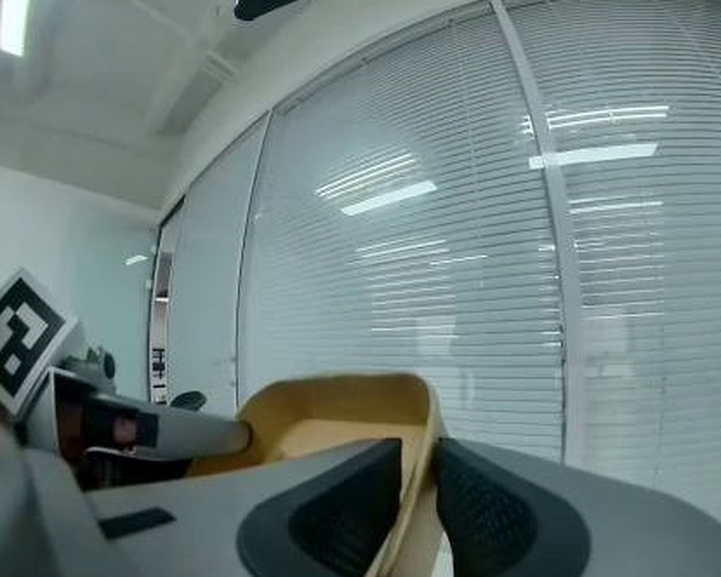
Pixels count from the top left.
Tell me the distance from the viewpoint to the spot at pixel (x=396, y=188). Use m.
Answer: Approx. 0.661 metres
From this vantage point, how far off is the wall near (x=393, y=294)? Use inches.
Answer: Approx. 24.1 inches
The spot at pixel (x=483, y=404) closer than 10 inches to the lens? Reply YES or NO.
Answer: NO
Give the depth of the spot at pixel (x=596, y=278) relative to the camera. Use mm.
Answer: Approx. 341 millimetres
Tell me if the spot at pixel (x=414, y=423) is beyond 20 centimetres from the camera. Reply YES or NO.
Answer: NO
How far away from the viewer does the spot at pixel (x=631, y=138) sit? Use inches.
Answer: Approx. 12.5 inches
